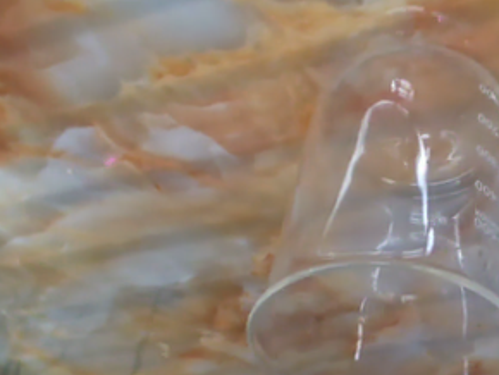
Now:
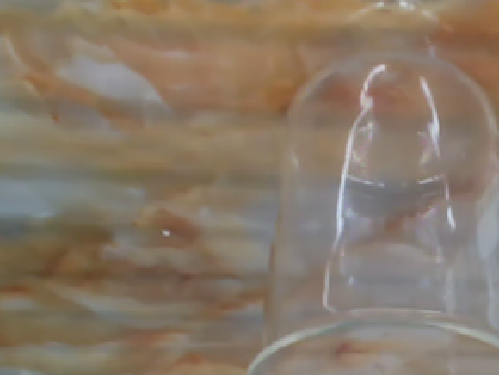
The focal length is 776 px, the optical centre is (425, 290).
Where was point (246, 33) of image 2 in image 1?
[260, 70]
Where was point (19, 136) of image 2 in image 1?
[141, 211]
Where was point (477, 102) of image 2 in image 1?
[483, 77]
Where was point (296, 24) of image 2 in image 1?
[295, 50]
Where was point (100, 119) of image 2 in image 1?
[189, 180]
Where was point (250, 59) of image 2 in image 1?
[273, 93]
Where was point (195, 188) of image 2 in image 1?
[284, 227]
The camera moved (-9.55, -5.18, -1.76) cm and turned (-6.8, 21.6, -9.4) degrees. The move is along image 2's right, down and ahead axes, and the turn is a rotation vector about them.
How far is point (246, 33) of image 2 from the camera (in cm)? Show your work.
Same point in image 1: (260, 70)
Lens distortion: small
With the camera's turn undone = (260, 70) rotated by (6.8, -21.6, 9.4) degrees = (-48, -139)
Parallax in x = -48 - 246 = -294 px
Pixels from centre = -48 - 425 = -473 px
Depth = (focal length × move right - pixels from centre × move ahead) / parallax = (776 × (-9.55) - (-473) × (-1.76)) / (-294) = (-7410.8 - 832.48) / (-294) = -8243.28 / (-294) = 28.0 cm
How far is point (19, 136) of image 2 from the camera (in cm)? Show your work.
Same point in image 1: (141, 211)
Lens distortion: small
With the camera's turn undone = (141, 211) rotated by (6.8, -21.6, 9.4) degrees = (-247, -5)
Parallax in x = -247 - 19 = -266 px
Pixels from centre = -247 - 425 = -672 px
Depth = (focal length × move right - pixels from centre × move ahead) / parallax = (776 × (-9.55) - (-672) × (-1.76)) / (-266) = (-7410.8 - 1182.72) / (-266) = -8593.52 / (-266) = 32.3 cm
